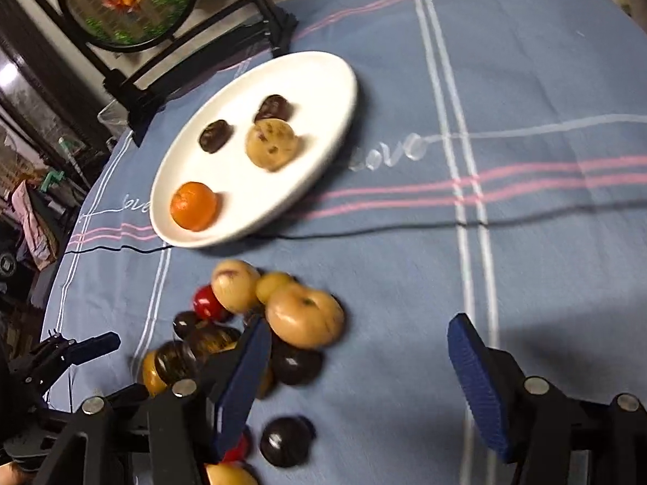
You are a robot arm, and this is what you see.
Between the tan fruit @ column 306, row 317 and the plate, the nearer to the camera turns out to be the tan fruit.
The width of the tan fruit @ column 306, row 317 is 1.9in.
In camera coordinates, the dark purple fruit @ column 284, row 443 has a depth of 6.4in.
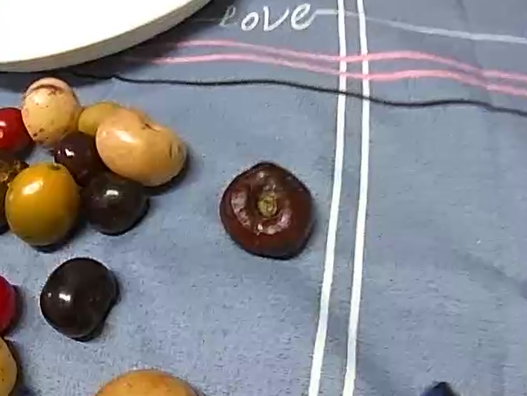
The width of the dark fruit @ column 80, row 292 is 1.2in.
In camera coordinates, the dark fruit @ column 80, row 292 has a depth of 8.0in.
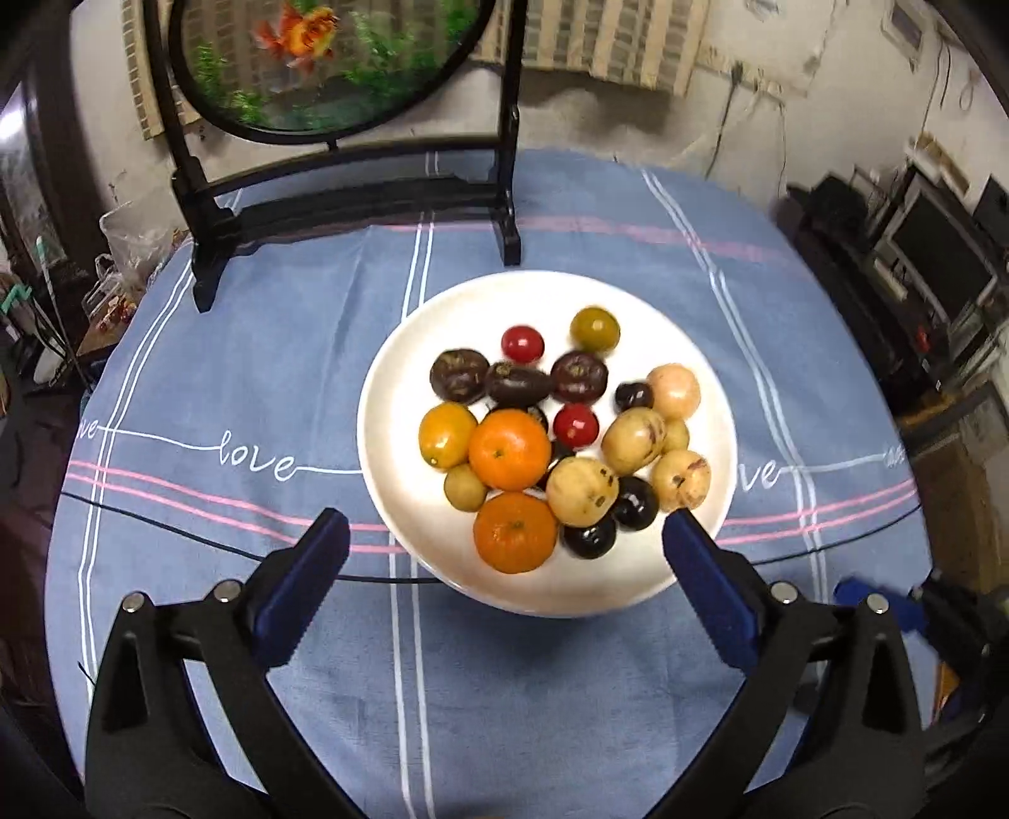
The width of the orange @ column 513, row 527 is 1.7in.
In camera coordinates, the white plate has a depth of 11.7in.
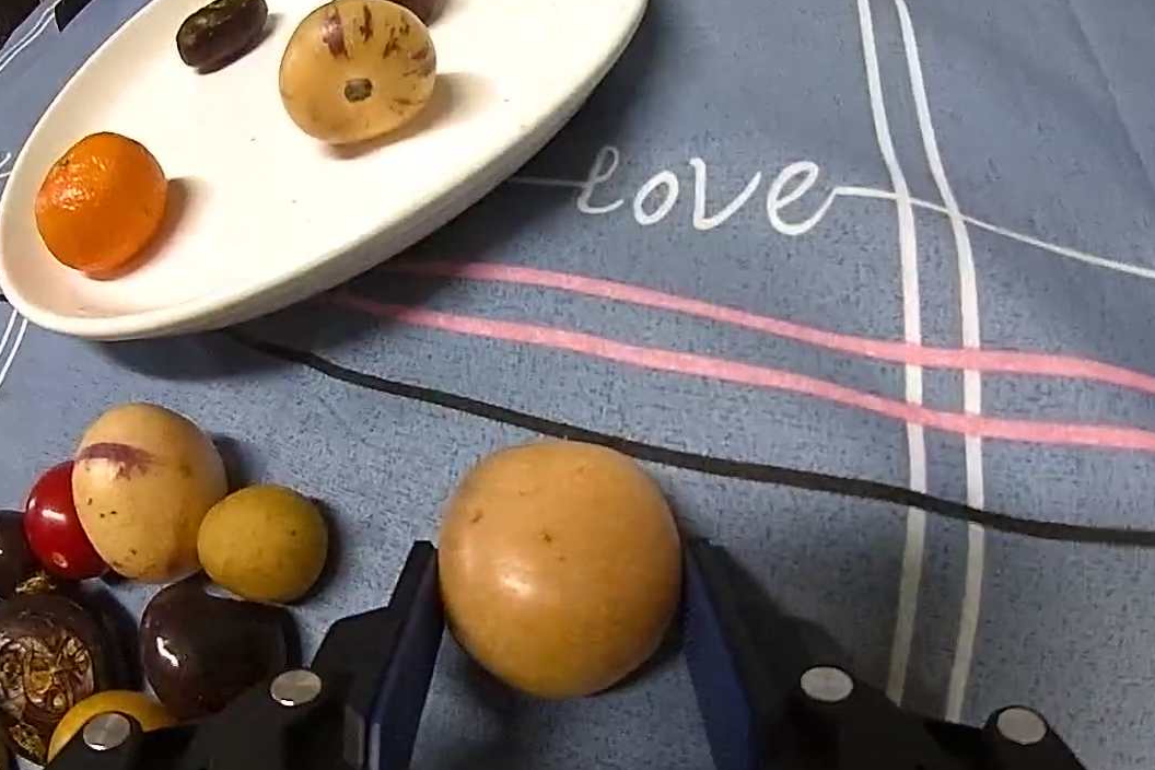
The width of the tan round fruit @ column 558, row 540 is 1.6in.
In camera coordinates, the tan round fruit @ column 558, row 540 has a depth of 4.0in.
